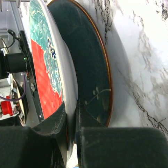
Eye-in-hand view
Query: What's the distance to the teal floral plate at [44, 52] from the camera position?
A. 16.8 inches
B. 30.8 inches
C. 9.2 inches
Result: C.
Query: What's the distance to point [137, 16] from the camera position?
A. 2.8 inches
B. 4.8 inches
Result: B.
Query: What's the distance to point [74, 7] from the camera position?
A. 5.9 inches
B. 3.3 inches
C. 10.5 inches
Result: A.
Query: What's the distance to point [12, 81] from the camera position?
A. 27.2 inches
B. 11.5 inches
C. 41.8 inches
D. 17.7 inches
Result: A.
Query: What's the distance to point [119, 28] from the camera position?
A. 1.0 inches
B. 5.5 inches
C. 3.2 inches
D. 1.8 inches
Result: B.
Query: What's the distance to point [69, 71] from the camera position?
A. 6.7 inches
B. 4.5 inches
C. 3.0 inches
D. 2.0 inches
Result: B.
